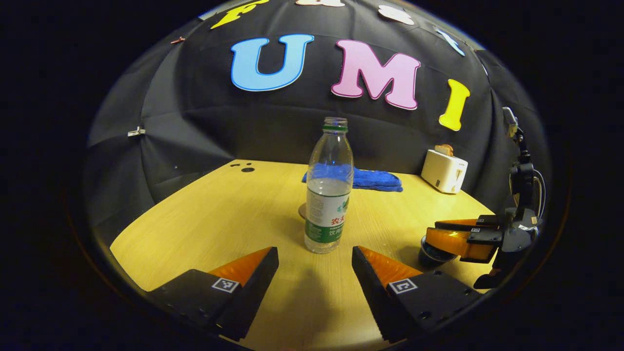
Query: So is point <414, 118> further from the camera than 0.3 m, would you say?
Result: Yes
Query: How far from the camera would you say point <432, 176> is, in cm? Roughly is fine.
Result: 55 cm
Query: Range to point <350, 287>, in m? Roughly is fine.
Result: 0.17 m
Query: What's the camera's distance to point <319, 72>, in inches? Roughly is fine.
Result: 17 in
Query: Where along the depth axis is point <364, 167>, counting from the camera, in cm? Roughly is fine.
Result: 64 cm
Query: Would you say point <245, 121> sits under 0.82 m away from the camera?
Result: Yes
